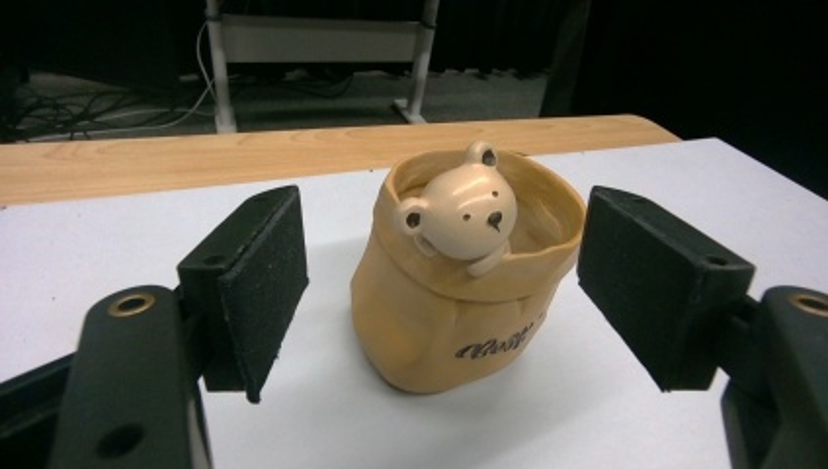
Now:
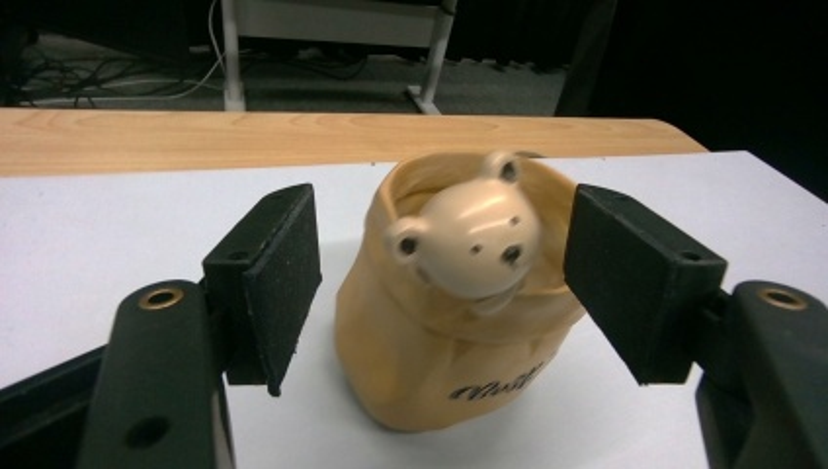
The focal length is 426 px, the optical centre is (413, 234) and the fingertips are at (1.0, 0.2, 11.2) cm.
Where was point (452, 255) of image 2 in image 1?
[448, 223]
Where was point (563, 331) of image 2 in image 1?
[548, 291]
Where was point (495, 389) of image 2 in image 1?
[493, 347]
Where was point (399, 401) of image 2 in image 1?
[413, 364]
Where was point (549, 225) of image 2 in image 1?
[529, 206]
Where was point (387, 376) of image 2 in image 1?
[401, 341]
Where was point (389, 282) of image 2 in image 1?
[398, 257]
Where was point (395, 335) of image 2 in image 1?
[406, 303]
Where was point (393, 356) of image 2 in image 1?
[405, 323]
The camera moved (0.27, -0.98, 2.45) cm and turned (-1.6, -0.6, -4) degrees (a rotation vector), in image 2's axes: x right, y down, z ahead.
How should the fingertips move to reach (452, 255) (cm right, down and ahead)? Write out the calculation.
Match in image 1: (448, 223)
Lens distortion: small
Without the rotation = (448, 223) rotated by (1.6, 0.6, 4) degrees = (454, 214)
Disparity in y = 214 - 255 = -41 px
Pixels from centre = 214 - 234 = -20 px
Depth = (focal length * move down - pixels from centre * move ahead) / disparity = (426 * (-0.98) - (-20) * 2.45) / (-41) = (-417.48 - (-49)) / (-41) = -368.48 / (-41) = 9.0 cm
Right of the camera = (x - centre x) * depth / focal length = (452 - 413) * 9.0 / 426 = 0.8 cm
Down from the camera = (y - centre y) * depth / focal length = (255 - 234) * 9.0 / 426 = 0.4 cm
Offset = (right, down, depth) - fingertips = (0.8, 0.4, 9.0) - (1.0, 0.2, 11.2) = (-0.2, 0.2, -2.2) cm
Between the fingers? yes
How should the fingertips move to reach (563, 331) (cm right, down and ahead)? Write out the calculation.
Match in image 1: (548, 291)
Lens distortion: small
Without the rotation = (548, 291) rotated by (1.6, 0.6, 4) degrees = (549, 289)
Disparity in y = 289 - 331 = -42 px
Pixels from centre = 289 - 234 = 55 px
Depth = (focal length * move down - pixels from centre * move ahead) / disparity = (426 * (-0.98) - 55 * 2.45) / (-42) = (-417.48 - 134.75) / (-42) = -552.23 / (-42) = 13.1 cm
Right of the camera = (x - centre x) * depth / focal length = (563 - 413) * 13.1 / 426 = 4.6 cm
Down from the camera = (y - centre y) * depth / focal length = (331 - 234) * 13.1 / 426 = 3.0 cm
Offset = (right, down, depth) - fingertips = (4.6, 3.0, 13.1) - (1.0, 0.2, 11.2) = (3.6, 2.8, 1.9) cm
Between the fingers? no
